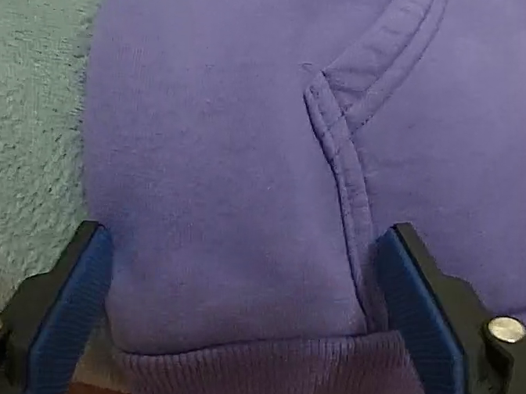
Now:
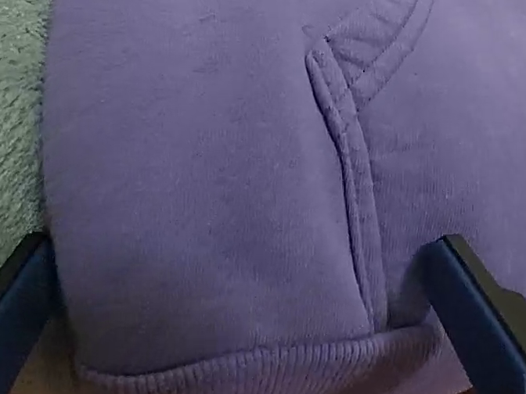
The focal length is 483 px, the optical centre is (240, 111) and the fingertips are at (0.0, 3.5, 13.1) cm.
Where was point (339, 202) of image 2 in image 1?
[334, 216]
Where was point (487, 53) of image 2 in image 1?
[495, 68]
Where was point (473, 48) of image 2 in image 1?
[480, 64]
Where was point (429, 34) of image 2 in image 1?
[430, 57]
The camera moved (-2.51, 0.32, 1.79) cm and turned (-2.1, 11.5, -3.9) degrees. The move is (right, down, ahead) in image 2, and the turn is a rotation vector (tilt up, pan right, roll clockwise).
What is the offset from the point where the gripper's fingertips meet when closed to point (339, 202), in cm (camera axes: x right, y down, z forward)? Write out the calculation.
Match in image 1: (334, 216)
Lens distortion: small
Without the rotation = (334, 216) rotated by (2.1, -11.5, 3.9) degrees = (229, 199)
Parallax in x = 229 − 339 = -110 px
Pixels from centre = 229 − 240 = -11 px
Depth = (focal length × move right − pixels from centre × move ahead) / parallax = (483 × (-2.51) − (-11) × 1.79) / (-110) = (-1212.33 − (-19.69)) / (-110) = -1192.64 / (-110) = 10.8 cm
Right of the camera = (x − centre x) × depth / focal length = (339 − 240) × 10.8 / 483 = 2.2 cm
Down from the camera = (y − centre y) × depth / focal length = (202 − 111) × 10.8 / 483 = 2.0 cm
Offset = (right, down, depth) − fingertips = (2.2, 2.0, 10.8) − (0.0, 3.5, 13.1) = (2.2, -1.5, -2.3) cm
Between the fingers? no
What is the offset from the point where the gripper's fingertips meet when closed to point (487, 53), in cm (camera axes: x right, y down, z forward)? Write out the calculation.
Match in image 1: (495, 68)
Lens distortion: large, but it mostly cancels out here
Without the rotation = (495, 68) rotated by (2.1, -11.5, 3.9) degrees = (385, 67)
Parallax in x = 385 − 487 = -102 px
Pixels from centre = 385 − 240 = 145 px
Depth = (focal length × move right − pixels from centre × move ahead) / parallax = (483 × (-2.51) − 145 × 1.79) / (-102) = (-1212.33 − 259.55) / (-102) = -1471.88 / (-102) = 14.4 cm
Right of the camera ≈ 8.2 cm
Down from the camera ≈ -1.9 cm
Offset = (right, down, depth) − fingertips = (8.2, -1.9, 14.4) − (0.0, 3.5, 13.1) = (8.2, -5.4, 1.3) cm
Between the fingers? no
